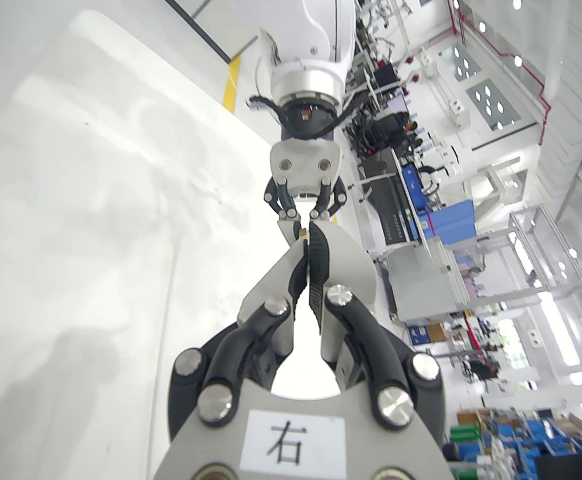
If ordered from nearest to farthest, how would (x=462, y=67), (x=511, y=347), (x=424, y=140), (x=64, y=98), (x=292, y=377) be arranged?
(x=64, y=98) < (x=292, y=377) < (x=424, y=140) < (x=511, y=347) < (x=462, y=67)

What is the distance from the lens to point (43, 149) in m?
0.232

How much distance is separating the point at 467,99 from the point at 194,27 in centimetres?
615.0

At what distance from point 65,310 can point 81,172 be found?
148 mm

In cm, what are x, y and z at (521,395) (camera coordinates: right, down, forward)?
(455.6, 307.5, 424.6)

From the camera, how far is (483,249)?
2731 mm

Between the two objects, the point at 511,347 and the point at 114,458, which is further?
the point at 511,347

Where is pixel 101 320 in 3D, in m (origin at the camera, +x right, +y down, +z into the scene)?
(-0.182, 0.077, 0.226)

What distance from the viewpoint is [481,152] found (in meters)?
5.121

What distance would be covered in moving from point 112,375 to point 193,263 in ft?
0.486

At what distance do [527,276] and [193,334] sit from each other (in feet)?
11.354

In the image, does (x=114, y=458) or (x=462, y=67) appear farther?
(x=462, y=67)

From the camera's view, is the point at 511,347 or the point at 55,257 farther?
the point at 511,347

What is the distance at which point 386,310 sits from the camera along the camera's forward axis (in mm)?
2907

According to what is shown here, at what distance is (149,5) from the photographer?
1.391 m

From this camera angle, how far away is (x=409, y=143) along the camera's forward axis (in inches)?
158.75

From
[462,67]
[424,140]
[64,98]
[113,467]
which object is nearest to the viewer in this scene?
[113,467]

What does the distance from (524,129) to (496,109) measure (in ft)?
2.410

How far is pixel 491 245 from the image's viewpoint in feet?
8.820

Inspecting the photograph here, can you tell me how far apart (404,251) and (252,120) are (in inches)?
92.94

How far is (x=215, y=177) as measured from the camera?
1.345 feet

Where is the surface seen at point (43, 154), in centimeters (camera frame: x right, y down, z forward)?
(-25.3, -8.8, 23.1)

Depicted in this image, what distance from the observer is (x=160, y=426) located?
23.0cm
